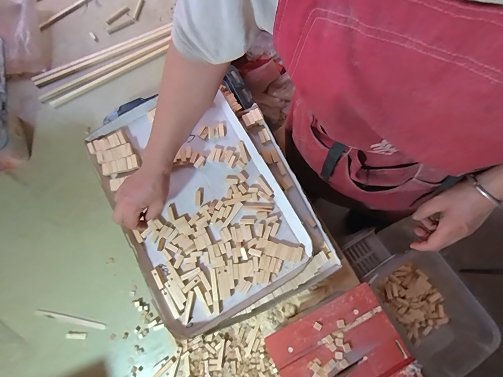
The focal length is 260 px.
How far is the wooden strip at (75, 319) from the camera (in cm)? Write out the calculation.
Opposite edges: (35, 311), (106, 327)
True span ≈ 15.0 cm
Span in pixels = √((106 - 35)² + (327 - 311)²) = 73 px
Depth = focal length × true span / span in pixels = 260 × 15.0 / 73 = 53.4 cm
